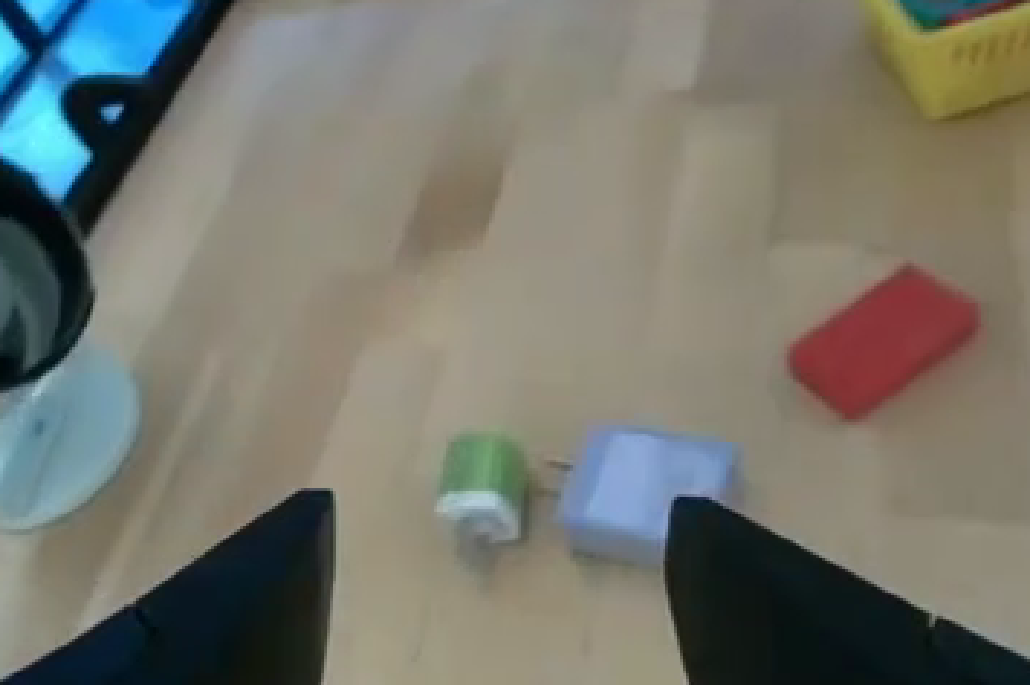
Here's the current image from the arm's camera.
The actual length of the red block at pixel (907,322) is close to 6.5 cm.
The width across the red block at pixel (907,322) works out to 3.6 cm.
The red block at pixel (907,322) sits 35.1 cm from the camera.
